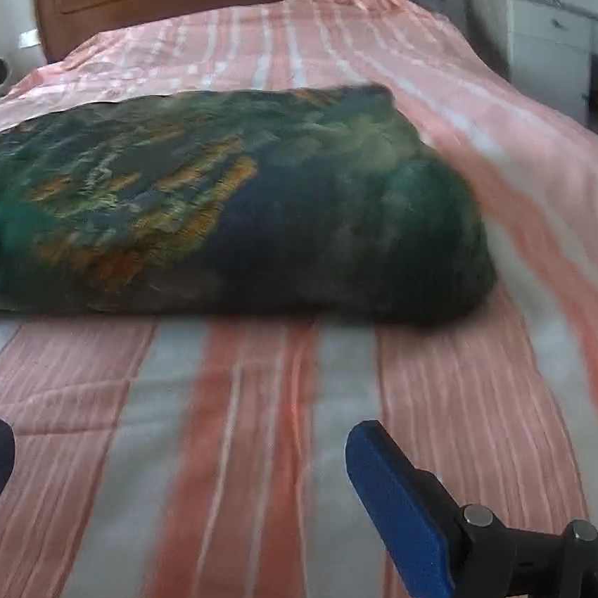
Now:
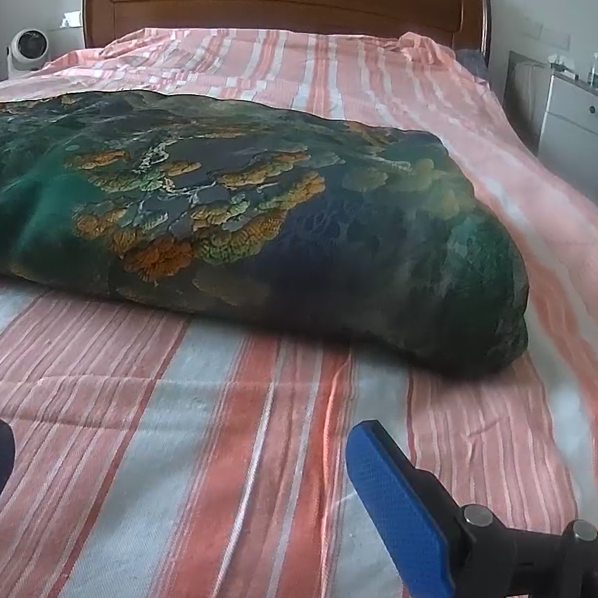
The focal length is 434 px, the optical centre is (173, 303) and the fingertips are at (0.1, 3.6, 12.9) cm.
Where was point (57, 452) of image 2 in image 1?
[51, 459]
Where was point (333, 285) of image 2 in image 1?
[276, 262]
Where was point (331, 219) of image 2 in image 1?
[265, 199]
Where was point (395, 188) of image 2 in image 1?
[327, 154]
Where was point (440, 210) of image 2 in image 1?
[375, 165]
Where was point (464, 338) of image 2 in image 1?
[422, 286]
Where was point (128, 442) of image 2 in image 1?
[112, 439]
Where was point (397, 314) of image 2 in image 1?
[350, 277]
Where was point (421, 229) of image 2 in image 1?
[358, 189]
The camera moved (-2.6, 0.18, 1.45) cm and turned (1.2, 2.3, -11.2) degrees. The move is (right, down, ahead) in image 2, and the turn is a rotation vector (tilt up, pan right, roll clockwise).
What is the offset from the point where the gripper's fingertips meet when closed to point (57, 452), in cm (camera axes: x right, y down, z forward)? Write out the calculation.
In image 1: (51, 459)
Lens distortion: too large to triangulate
Depth ~ 14.4 cm
Right of the camera ~ -4.1 cm
Down from the camera ~ 5.3 cm
Offset = (right, down, depth) - fingertips = (-4.1, 5.3, 14.4) - (0.1, 3.6, 12.9) = (-4.2, 1.7, 1.5) cm
If I closed now, would that point be between the fingertips? no
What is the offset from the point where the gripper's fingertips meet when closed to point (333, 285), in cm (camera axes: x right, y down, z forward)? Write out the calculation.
In image 1: (276, 262)
Lens distortion: small
Corrected for the turn = (276, 262) rotated by (-1.2, -2.3, 11.2) degrees = (263, 290)
Parallax in x = 263 - 333 = -70 px
Pixels from centre = 263 - 173 = 90 px
Depth = (focal length * move right - pixels from centre * move ahead) / parallax = (434 * (-2.6) - 90 * 1.45) / (-70) = (-1128.4 - 130.5) / (-70) = -1258.9 / (-70) = 18.0 cm
Right of the camera ~ 6.9 cm
Down from the camera ~ -0.8 cm
Offset = (right, down, depth) - fingertips = (6.9, -0.8, 18.0) - (0.1, 3.6, 12.9) = (6.8, -4.4, 5.1) cm
If I closed now, would that point be between the fingertips? no
